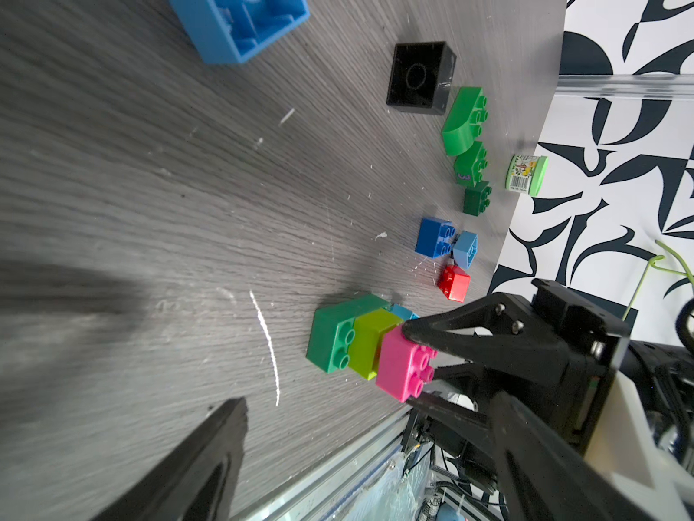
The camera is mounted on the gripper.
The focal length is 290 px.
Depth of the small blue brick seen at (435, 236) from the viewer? 0.258 meters
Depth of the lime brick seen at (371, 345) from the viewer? 0.172 meters
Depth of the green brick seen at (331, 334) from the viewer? 0.171 meters
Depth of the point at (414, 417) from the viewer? 0.424 meters
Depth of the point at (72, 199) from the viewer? 0.082 meters
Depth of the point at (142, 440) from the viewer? 0.119 meters
